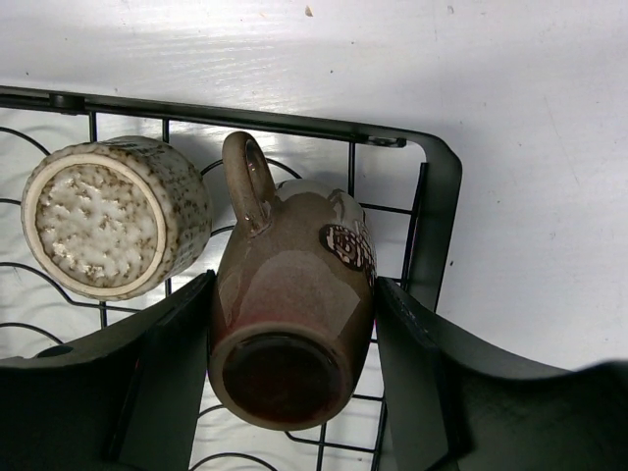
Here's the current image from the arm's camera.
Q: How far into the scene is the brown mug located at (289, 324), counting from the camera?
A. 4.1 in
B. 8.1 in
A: A.
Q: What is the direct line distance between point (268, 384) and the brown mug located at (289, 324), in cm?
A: 2.3 cm.
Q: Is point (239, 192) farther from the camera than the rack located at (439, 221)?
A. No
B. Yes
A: A.
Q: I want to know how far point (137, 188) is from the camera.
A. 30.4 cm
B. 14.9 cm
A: B.
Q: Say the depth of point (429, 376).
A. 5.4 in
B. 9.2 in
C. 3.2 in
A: C.
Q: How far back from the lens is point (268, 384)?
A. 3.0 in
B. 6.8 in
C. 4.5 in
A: C.
